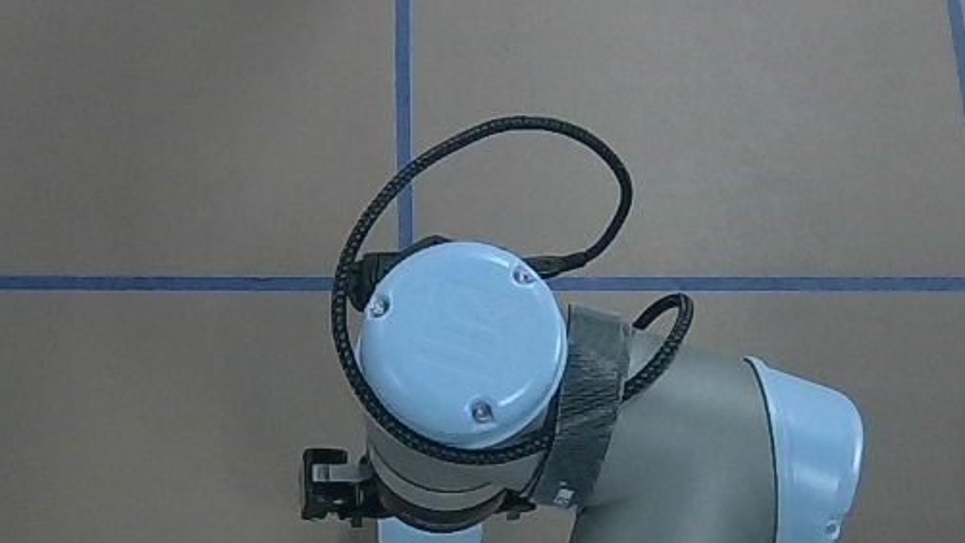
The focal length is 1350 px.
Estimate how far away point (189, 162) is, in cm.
93.2
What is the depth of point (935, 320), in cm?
89.6
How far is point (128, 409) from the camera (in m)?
0.866
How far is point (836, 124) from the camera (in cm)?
94.4
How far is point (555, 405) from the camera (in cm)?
48.3
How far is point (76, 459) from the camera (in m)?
0.855
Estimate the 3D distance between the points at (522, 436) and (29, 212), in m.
0.551
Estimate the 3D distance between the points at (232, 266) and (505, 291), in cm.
45.9
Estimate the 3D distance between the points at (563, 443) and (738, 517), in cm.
6.9
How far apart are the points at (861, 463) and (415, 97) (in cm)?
55.2
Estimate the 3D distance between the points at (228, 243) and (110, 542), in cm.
21.9
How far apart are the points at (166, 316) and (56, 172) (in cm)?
13.8
